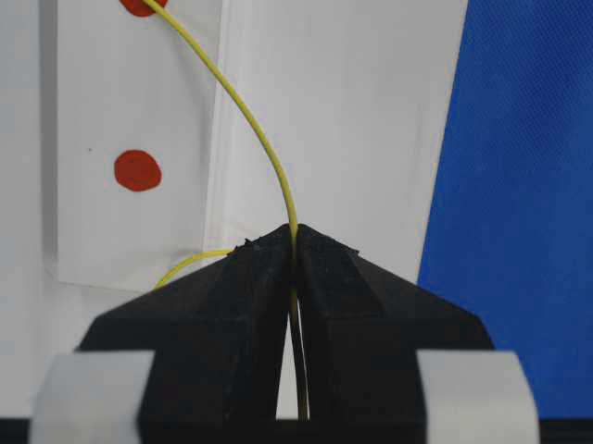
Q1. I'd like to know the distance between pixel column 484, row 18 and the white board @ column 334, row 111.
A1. approximately 6.7 centimetres

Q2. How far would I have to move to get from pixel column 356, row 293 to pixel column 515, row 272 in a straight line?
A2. approximately 18.4 centimetres

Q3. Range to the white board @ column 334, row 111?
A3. approximately 23.4 centimetres

